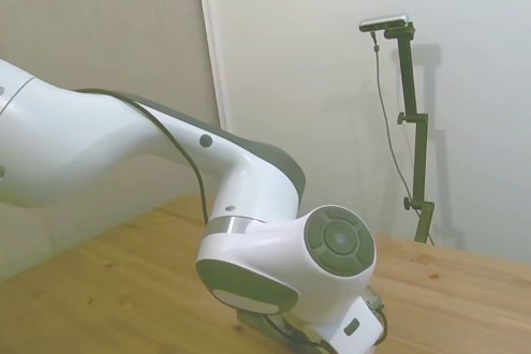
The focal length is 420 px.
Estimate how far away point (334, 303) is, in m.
0.405
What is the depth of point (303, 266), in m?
0.379
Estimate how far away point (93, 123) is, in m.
0.363
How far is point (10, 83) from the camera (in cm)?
33.3
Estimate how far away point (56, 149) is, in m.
0.335
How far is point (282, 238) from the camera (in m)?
0.393
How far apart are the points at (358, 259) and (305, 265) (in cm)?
4.8
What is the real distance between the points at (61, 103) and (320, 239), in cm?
25.3
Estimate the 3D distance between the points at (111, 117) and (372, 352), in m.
0.403
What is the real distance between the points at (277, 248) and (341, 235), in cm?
6.1
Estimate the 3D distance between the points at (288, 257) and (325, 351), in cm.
23.3
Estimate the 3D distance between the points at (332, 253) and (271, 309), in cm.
10.0
